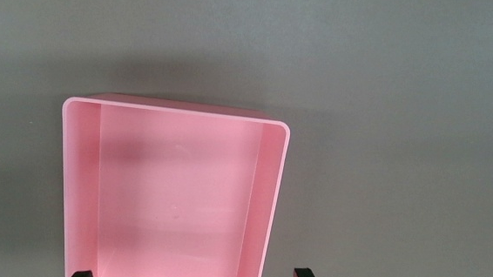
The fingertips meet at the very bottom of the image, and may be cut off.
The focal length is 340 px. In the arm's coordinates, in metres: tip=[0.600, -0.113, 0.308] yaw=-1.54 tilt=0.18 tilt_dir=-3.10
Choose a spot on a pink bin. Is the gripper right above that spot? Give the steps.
Pink bin: at (172, 181)
Where the gripper would land: (205, 129)
Offset right in the image ~ -0.048 m
Offset up in the image ~ -0.077 m
Image right, in the arm's axes = (cos(yaw), sin(yaw)) = (cos(-1.54), sin(-1.54)) = (0.031, -1.000)
Image up, in the arm's axes = (-sin(yaw), cos(yaw)) = (1.000, 0.031)
Move = offset right * image right + offset up * image up = -0.048 * (0.031, -1.000) + (-0.077) * (1.000, 0.031) = (-0.078, 0.046) m
Target = tip + move = (0.600, -0.113) + (-0.078, 0.046) = (0.522, -0.067) m
Length of the move = sqrt((-0.078)**2 + 0.046**2) = 0.091 m
Lined up (within 0.02 m)? 0.091 >= 0.02, so no
